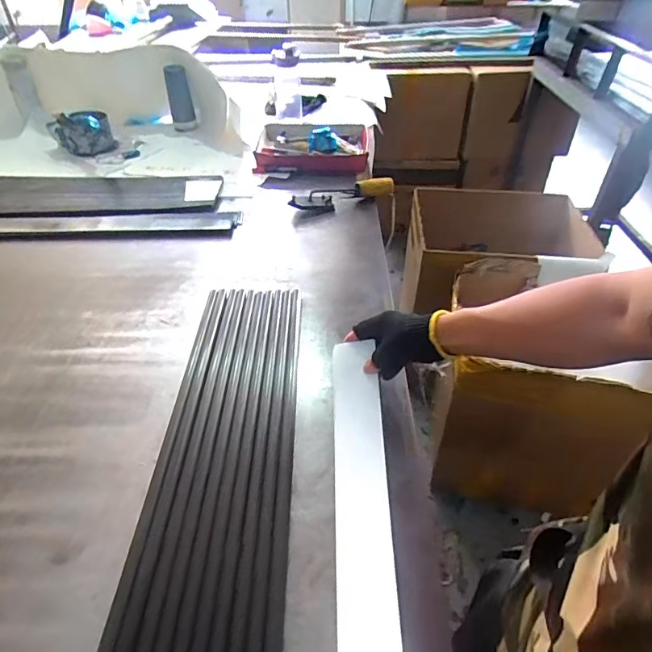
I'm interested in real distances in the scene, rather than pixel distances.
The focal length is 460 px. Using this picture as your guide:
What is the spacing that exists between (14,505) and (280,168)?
3.259 feet

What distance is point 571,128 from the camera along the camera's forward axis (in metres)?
2.00

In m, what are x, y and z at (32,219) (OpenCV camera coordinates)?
(-0.675, -0.244, 1.063)

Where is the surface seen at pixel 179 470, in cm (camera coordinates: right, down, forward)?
(-17.9, 17.7, 56.4)

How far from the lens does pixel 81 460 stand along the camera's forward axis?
598mm

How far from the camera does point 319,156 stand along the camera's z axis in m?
1.26

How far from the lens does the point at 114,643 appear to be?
0.45m

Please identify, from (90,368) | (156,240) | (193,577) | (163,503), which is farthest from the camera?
(156,240)

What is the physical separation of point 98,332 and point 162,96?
1103mm

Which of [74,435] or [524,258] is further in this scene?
[524,258]

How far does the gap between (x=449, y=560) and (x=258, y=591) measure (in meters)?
0.99

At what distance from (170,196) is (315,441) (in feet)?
2.64

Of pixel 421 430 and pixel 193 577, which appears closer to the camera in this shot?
pixel 193 577

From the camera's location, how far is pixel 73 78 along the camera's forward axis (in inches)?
59.59

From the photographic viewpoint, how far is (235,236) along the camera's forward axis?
1.04 meters

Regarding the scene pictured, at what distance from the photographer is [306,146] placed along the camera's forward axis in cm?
134.0

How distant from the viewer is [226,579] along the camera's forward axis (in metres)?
0.49

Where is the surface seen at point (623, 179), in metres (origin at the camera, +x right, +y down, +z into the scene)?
(0.892, -0.439, 1.385)

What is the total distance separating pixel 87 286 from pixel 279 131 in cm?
81.3

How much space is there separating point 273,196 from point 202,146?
388 millimetres

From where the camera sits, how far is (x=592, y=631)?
28.4 cm

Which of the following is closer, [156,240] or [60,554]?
[60,554]

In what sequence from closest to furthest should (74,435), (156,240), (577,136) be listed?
1. (74,435)
2. (156,240)
3. (577,136)
